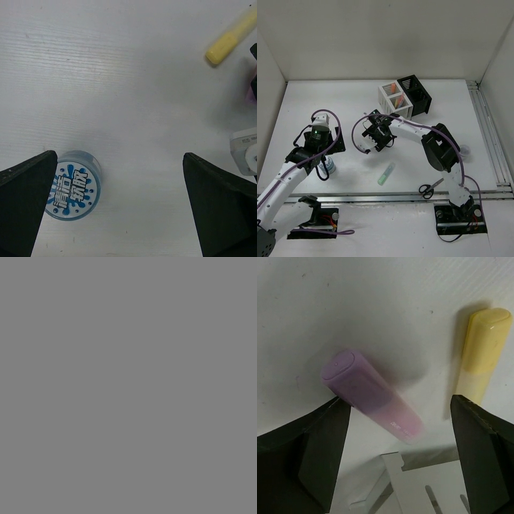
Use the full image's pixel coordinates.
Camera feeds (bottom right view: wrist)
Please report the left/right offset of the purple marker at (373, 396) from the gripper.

The lateral offset of the purple marker at (373, 396) from the gripper fingertips is 1.4 centimeters to the left.

